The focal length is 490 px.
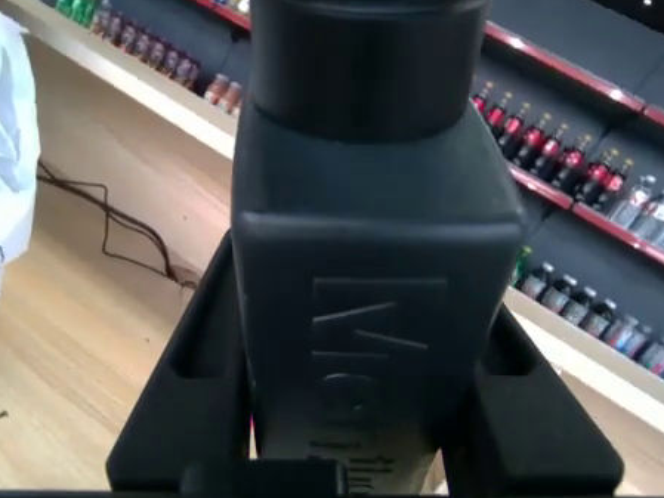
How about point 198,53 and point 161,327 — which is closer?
point 161,327

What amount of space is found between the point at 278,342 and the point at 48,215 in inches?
20.49

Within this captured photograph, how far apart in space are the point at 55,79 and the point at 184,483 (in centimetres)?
66.3

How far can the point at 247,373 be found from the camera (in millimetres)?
72

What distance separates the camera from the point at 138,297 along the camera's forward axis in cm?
45.3

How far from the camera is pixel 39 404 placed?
0.288m

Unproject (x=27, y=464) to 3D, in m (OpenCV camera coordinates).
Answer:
(-0.166, 0.118, 0.251)

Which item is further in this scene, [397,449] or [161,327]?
[161,327]

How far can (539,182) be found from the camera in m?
1.683

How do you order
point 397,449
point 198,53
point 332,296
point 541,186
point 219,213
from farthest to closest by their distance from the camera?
point 198,53 > point 541,186 > point 219,213 > point 397,449 > point 332,296

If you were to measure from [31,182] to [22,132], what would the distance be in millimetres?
37

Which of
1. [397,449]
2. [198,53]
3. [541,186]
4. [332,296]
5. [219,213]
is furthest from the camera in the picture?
[198,53]

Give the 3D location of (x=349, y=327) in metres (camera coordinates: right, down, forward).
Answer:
(0.002, 0.010, 0.062)

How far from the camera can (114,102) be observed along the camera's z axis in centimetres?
56.7

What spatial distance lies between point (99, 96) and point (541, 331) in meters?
0.544

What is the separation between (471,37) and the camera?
2.29 inches

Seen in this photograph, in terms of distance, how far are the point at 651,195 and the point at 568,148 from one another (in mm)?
310

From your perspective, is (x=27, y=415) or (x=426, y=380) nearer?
(x=426, y=380)

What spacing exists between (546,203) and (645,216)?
0.314 m

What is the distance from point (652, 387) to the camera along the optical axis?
0.445 metres

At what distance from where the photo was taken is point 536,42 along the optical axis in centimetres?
189.2

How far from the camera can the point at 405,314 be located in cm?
6.1

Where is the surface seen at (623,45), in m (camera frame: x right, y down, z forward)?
(1.080, -0.760, 1.859)
